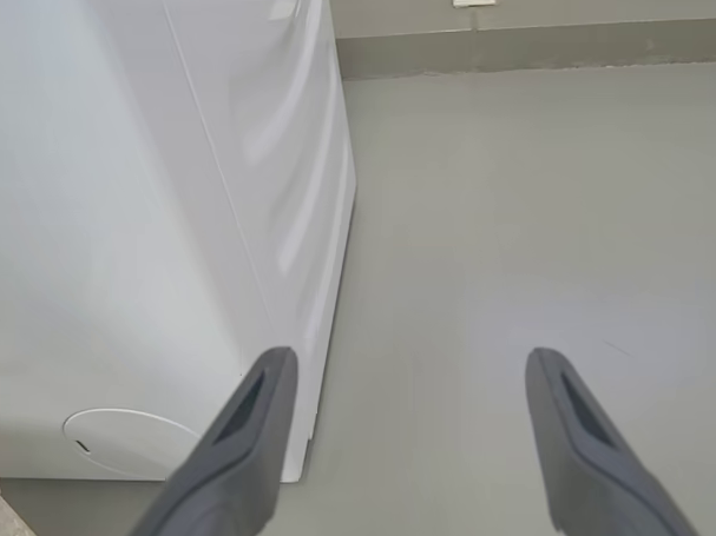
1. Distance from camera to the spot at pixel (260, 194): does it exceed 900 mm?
No
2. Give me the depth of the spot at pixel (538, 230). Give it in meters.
0.645
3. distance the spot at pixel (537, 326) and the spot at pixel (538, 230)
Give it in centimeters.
14.4
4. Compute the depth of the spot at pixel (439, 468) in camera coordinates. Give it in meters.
0.460
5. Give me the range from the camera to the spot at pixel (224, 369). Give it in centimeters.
35.3
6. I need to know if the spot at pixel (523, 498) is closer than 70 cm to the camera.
Yes
